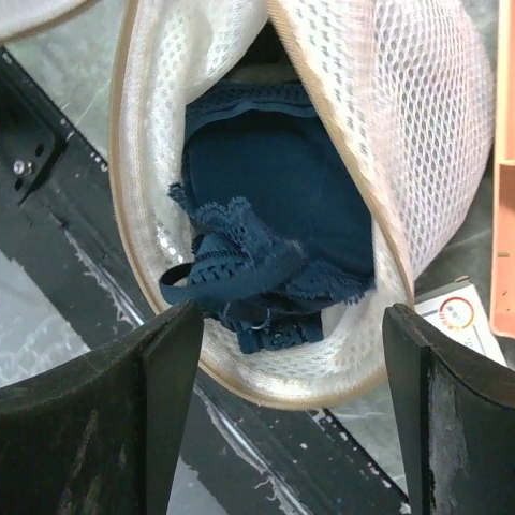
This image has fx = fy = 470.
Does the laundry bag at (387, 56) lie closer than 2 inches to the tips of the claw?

no

